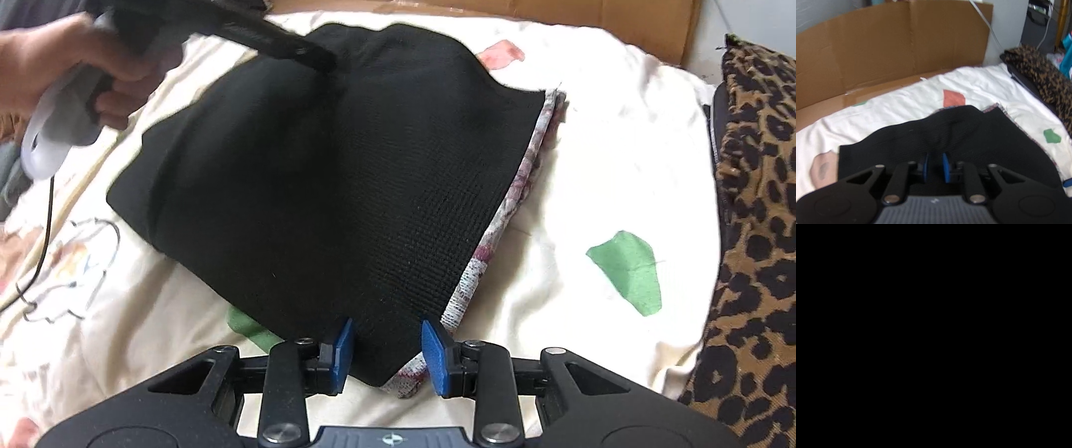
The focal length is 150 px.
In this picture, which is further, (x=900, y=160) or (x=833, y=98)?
(x=833, y=98)

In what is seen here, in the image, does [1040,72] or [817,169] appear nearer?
[817,169]

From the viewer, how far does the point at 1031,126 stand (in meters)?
0.263

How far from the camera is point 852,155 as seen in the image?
181mm

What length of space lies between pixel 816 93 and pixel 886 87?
229mm

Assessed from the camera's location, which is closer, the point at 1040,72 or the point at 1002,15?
the point at 1040,72

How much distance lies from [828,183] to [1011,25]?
2.161ft

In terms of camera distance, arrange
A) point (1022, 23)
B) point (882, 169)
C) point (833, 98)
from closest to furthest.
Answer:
point (882, 169)
point (833, 98)
point (1022, 23)

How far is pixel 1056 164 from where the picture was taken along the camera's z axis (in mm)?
198

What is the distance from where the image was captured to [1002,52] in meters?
0.451

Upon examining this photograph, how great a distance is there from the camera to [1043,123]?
26.5 centimetres

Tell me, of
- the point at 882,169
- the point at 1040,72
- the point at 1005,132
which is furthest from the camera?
the point at 1040,72

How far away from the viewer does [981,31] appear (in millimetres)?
371

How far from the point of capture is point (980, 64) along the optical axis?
1.535 feet

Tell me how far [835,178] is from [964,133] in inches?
8.62

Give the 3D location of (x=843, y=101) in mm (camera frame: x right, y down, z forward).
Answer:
(-251, -34, 347)

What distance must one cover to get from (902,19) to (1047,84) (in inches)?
15.18

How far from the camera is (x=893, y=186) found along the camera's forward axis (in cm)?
6.6

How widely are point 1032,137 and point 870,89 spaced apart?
42.1cm

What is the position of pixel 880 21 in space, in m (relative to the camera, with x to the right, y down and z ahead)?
(-0.128, -0.222, 0.284)

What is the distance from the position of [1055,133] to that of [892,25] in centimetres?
46.6

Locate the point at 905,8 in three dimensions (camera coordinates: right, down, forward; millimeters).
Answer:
(-68, -251, 278)

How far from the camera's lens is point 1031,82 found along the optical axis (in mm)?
327
